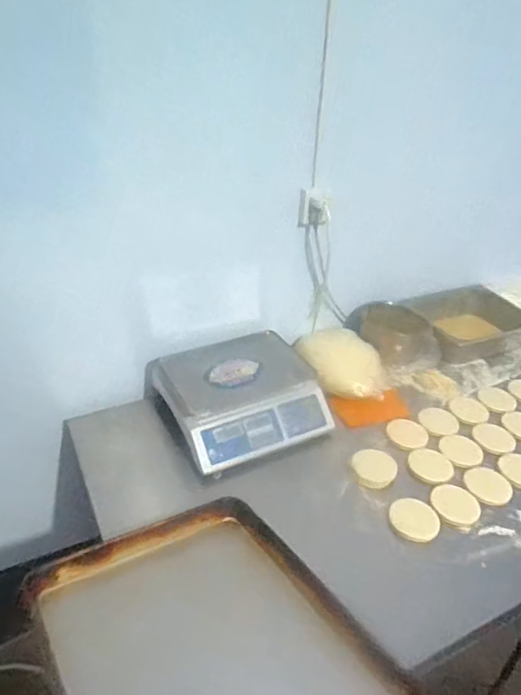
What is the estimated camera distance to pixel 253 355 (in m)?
1.305

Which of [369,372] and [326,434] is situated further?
[369,372]

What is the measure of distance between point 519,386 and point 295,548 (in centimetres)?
79.6

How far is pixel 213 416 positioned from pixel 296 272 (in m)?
0.477

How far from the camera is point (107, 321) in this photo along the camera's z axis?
145.8cm

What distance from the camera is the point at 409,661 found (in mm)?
799

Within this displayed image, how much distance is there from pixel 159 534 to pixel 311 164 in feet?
2.930

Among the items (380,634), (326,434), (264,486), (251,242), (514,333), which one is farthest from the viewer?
(514,333)

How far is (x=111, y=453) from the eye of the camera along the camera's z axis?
50.50 inches

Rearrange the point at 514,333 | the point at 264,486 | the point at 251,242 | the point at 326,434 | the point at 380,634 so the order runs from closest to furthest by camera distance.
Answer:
the point at 380,634
the point at 264,486
the point at 326,434
the point at 251,242
the point at 514,333

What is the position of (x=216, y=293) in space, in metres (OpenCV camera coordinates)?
(-0.120, -0.148, 1.452)

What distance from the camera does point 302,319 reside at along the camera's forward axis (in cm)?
146.2

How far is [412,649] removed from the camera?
816mm

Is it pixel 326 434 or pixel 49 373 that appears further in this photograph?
pixel 49 373

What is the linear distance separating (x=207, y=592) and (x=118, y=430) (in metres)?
0.515

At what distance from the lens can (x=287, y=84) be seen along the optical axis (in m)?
1.143

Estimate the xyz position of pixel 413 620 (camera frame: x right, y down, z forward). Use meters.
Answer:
(0.251, 0.447, 0.866)

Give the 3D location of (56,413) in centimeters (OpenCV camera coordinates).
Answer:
(-58.5, 19.0, 151.2)

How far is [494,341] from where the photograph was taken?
152.9 cm

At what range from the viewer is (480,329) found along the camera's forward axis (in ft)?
5.096

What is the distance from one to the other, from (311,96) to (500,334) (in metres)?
0.866

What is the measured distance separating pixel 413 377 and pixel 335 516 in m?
0.547

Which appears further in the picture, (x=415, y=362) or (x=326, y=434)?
(x=415, y=362)
